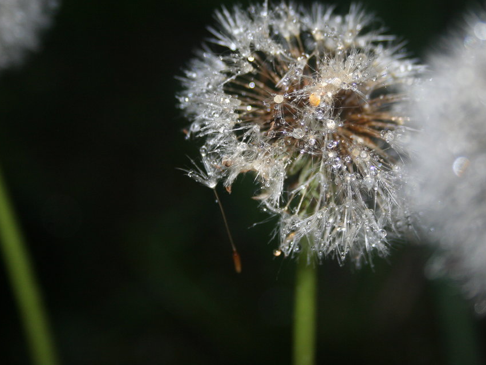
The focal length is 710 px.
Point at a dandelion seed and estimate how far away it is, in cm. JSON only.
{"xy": [306, 121], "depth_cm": 9.8}
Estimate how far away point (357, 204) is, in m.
0.102
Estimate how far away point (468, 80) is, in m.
0.116
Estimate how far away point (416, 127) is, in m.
0.108
